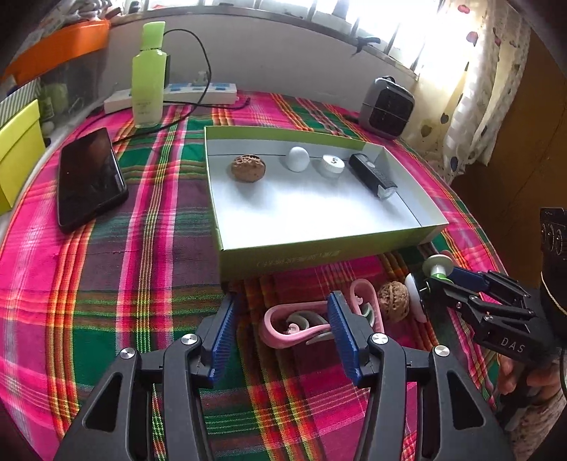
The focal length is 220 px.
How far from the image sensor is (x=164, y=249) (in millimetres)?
135

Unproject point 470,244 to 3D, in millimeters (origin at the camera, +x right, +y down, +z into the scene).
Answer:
(298, 6, 254)

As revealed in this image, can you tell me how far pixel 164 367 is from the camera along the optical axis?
0.057m

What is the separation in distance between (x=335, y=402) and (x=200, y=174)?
21.0 centimetres

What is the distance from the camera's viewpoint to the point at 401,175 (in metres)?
0.249

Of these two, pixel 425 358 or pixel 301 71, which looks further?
pixel 301 71

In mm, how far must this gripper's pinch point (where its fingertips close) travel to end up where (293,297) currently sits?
11

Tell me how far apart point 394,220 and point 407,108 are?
13.15 inches

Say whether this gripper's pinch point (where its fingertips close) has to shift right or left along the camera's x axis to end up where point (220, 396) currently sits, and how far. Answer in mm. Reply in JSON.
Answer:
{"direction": "left", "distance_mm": 33}

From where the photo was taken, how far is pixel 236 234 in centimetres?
15.6

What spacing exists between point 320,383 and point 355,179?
0.223 m

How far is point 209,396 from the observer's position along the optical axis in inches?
3.53

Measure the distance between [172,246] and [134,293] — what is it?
4.2 cm

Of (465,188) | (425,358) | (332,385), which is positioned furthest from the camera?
(465,188)

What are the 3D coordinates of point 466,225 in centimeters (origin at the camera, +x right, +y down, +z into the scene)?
(33.1, -2.9, 29.3)

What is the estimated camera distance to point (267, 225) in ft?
0.555

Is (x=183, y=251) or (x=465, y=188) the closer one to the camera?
(x=183, y=251)

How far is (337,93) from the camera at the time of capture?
0.532 m

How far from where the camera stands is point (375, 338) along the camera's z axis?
0.074 meters

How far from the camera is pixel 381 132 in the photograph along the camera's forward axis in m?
0.408

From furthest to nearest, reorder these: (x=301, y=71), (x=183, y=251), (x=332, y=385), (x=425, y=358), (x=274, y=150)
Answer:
(x=301, y=71) > (x=274, y=150) > (x=183, y=251) > (x=332, y=385) > (x=425, y=358)

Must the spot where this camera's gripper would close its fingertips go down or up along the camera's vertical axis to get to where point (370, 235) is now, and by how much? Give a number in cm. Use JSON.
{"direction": "up", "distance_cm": 3.8}

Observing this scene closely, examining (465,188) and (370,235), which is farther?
(465,188)

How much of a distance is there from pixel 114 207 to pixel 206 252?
3.84 inches

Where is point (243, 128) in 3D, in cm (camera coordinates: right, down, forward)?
(-4.0, -11.2, 19.4)

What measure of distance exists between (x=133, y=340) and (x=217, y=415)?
0.063 metres

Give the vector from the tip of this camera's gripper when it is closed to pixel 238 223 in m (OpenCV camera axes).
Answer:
(-0.034, -0.048, 0.033)
